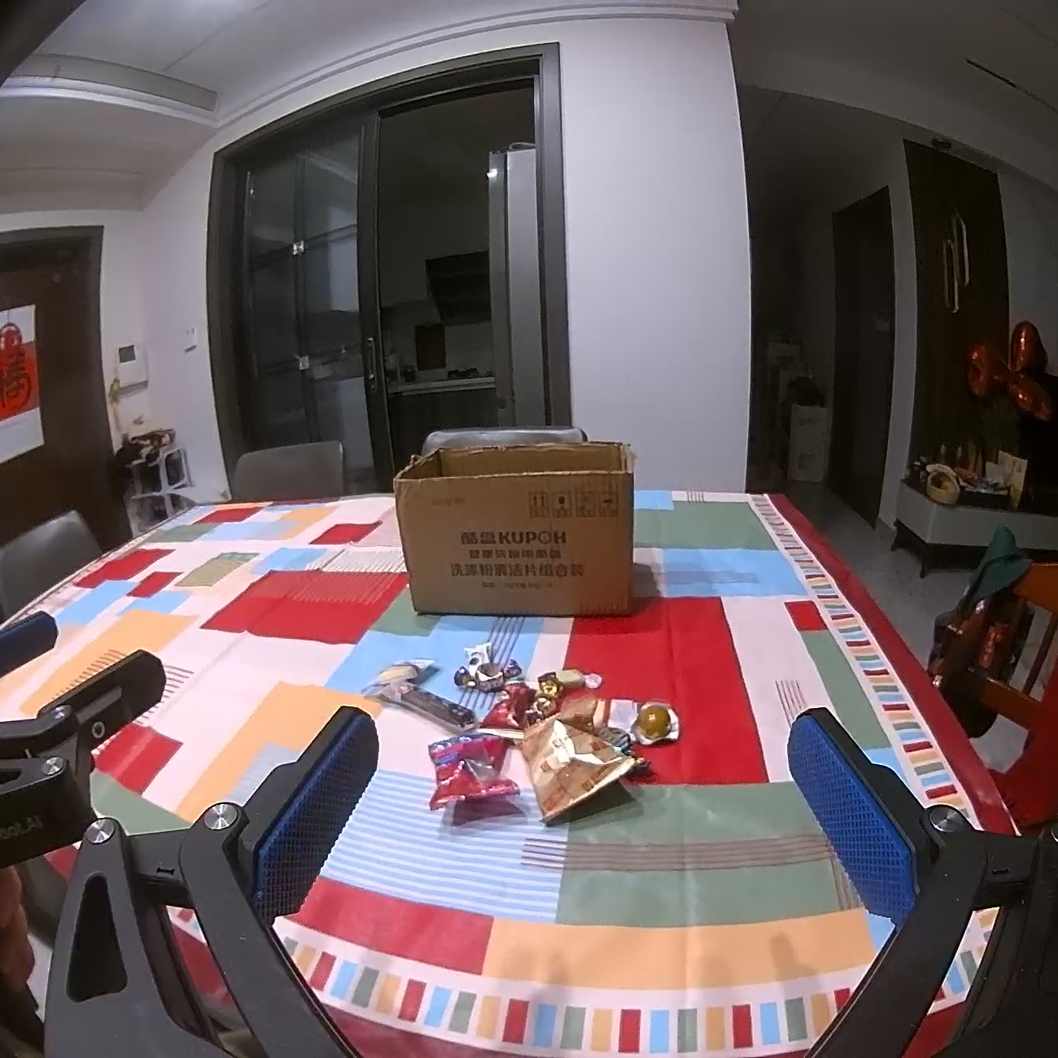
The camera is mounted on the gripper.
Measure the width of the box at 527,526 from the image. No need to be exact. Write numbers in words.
Twenty-three centimetres.
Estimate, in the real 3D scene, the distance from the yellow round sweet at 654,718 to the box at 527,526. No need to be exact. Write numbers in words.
Twenty-one centimetres.
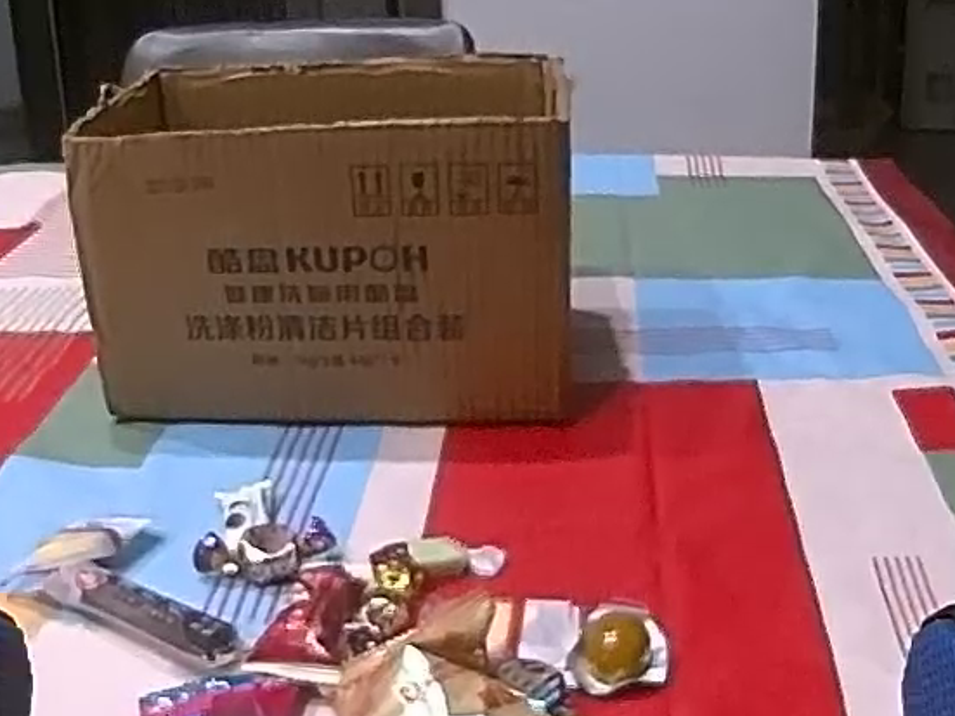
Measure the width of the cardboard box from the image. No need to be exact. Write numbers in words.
Twenty-three centimetres.
